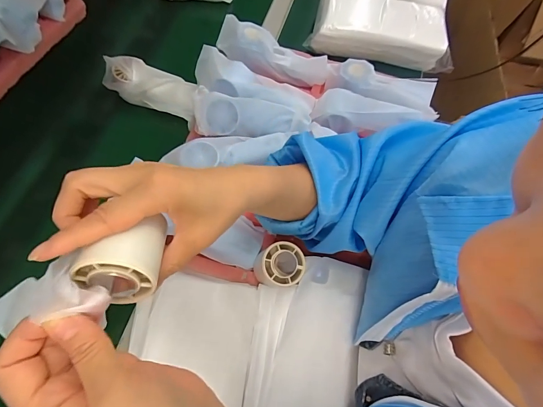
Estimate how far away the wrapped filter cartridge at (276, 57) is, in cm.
55.8
